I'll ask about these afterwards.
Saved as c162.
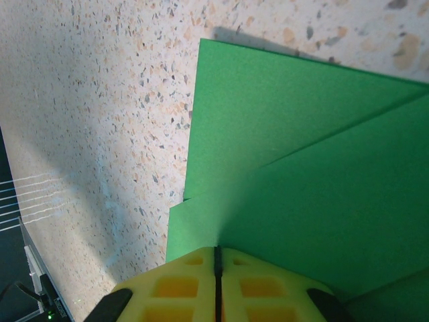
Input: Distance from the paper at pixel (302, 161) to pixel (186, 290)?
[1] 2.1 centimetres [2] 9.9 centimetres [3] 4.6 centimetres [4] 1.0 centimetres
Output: 3
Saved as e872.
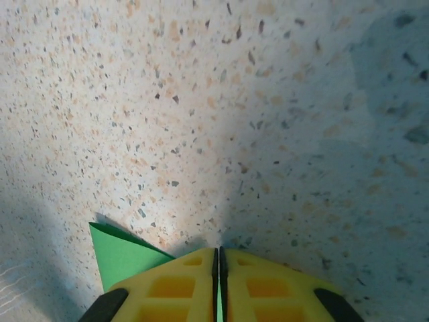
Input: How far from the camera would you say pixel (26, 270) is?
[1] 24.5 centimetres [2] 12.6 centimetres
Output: 1
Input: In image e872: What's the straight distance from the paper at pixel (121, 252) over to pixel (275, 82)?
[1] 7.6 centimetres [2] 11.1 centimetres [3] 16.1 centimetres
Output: 2
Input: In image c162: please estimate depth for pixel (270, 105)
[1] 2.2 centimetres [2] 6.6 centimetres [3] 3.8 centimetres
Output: 2
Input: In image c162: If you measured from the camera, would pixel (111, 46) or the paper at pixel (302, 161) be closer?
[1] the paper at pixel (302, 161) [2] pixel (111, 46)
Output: 1
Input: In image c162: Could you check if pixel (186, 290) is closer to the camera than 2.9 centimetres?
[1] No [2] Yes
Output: 1
